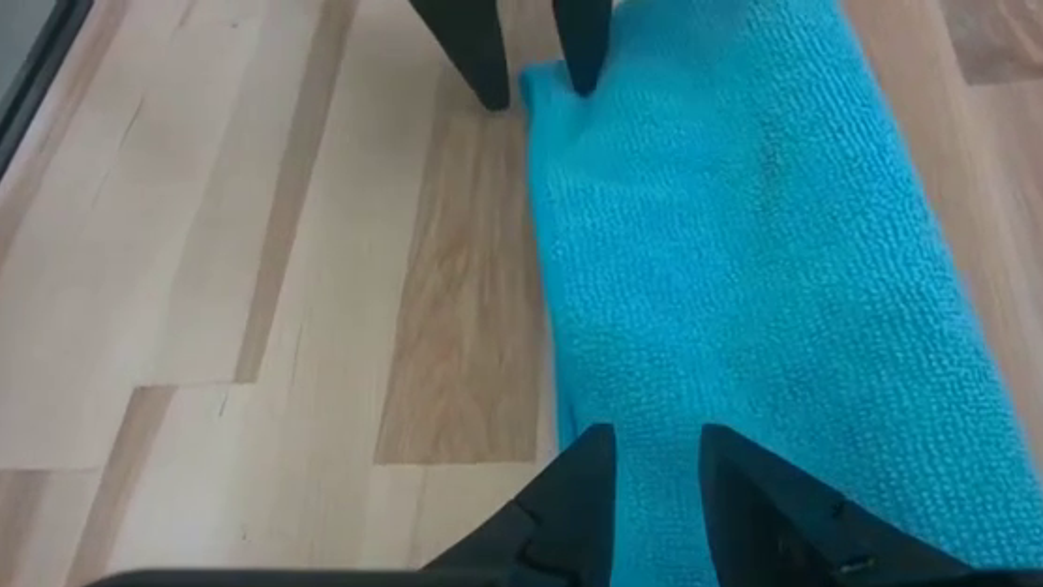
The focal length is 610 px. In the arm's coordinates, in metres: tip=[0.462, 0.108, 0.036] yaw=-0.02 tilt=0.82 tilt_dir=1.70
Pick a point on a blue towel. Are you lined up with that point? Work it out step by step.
Blue towel: at (760, 312)
Spot straight below the gripper: (667, 488)
Error right in the image ≈ 0.026 m
Error up in the image ≈ 0.043 m
Image right, in the arm's axes = (cos(yaw), sin(yaw)) = (cos(-0.02), sin(-0.02)) = (1.000, -0.020)
Image up, in the arm's axes = (-sin(yaw), cos(yaw)) = (0.020, 1.000)
Move = error right × image right + error up × image up = 0.026 × (1.000, -0.020) + 0.043 × (0.020, 1.000) = (0.027, 0.042) m
Goal = tip + move = (0.462, 0.108) + (0.027, 0.042) = (0.489, 0.150) m
Distance to move = √(0.027² + 0.042²) = 0.050 m
Lined up (within 0.02 m)? 0.050 ≥ 0.02, so no
